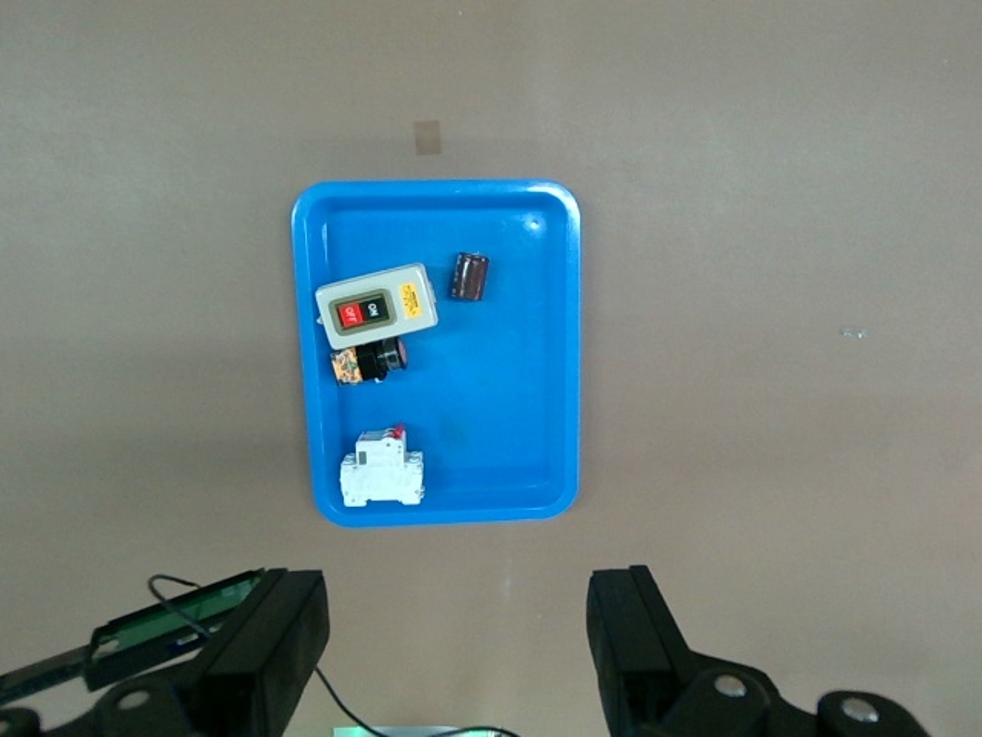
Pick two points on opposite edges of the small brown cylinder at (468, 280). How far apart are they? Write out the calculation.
True span ~ 4.1 cm
Opposite edges: (465, 298), (473, 254)
Span in pixels = sqrt((473 - 465)**2 + (298 - 254)**2) = 45 px
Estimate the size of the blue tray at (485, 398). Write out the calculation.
True span ~ 32.9 cm
Opposite edges: (435, 182), (440, 523)
Span in pixels = sqrt((440 - 435)**2 + (523 - 182)**2) = 341 px
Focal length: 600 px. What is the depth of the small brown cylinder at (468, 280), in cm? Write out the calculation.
Distance from the camera = focal length * true span / span in pixels = 600 * 4.1 / 45 = 54.7 cm
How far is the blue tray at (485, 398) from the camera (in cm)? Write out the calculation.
Distance from the camera = focal length * true span / span in pixels = 600 * 32.9 / 341 = 57.9 cm
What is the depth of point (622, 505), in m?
0.641
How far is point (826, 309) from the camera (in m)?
0.612
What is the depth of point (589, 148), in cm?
56.3
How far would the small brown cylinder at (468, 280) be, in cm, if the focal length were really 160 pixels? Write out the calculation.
Distance from the camera = focal length * true span / span in pixels = 160 * 4.1 / 45 = 14.6 cm
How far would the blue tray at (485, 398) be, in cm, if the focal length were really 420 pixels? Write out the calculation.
Distance from the camera = focal length * true span / span in pixels = 420 * 32.9 / 341 = 40.5 cm
